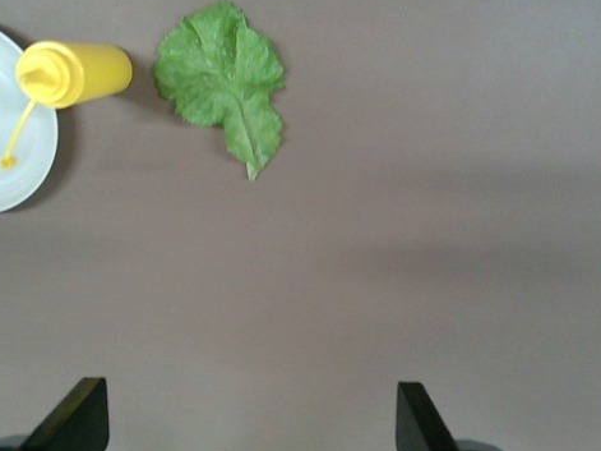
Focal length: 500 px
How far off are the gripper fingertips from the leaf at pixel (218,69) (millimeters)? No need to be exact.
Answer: 379
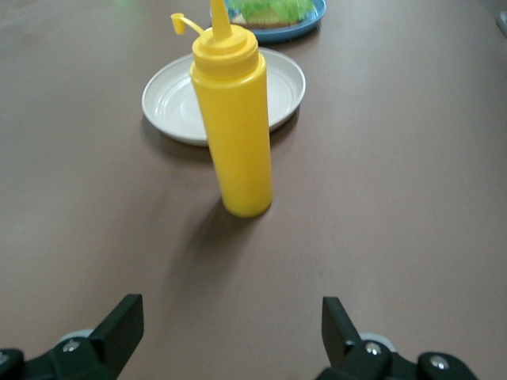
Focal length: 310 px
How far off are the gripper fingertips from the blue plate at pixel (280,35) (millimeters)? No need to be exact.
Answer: 424
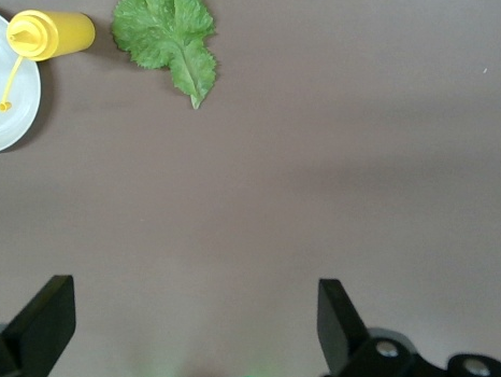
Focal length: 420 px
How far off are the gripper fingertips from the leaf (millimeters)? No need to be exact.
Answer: 409
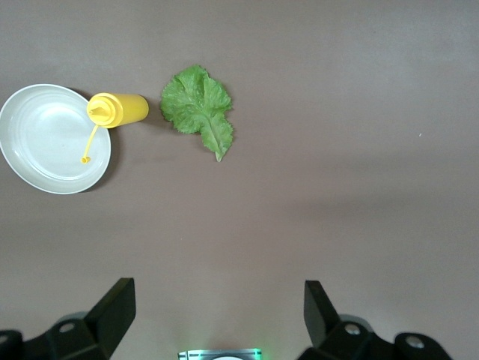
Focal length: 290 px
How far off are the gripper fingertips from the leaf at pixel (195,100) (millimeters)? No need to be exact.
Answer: 411
